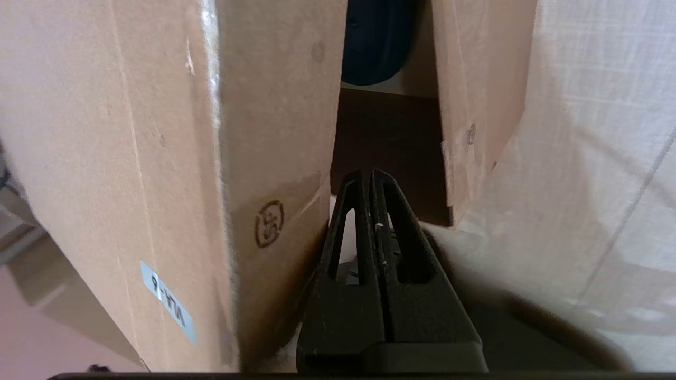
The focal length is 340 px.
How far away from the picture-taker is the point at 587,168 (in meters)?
0.24

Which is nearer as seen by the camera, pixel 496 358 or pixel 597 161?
pixel 597 161

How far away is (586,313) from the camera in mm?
333

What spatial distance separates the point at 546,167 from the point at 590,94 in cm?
6.2

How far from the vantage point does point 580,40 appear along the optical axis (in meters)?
0.21

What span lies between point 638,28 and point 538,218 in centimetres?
15.9

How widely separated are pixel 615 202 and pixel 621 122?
0.07 m

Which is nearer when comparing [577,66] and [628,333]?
[577,66]

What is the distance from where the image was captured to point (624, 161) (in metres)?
0.23

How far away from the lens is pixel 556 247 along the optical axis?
0.30 metres

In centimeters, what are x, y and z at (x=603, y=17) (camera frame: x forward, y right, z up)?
(19.4, 15.2, 10.1)

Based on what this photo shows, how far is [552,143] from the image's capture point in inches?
9.82

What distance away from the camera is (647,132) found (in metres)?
0.21

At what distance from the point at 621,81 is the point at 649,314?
8.45 inches

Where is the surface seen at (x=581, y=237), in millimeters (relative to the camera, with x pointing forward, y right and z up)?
(282, 203, -39)

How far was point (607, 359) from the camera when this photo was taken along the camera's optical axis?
35.1 cm
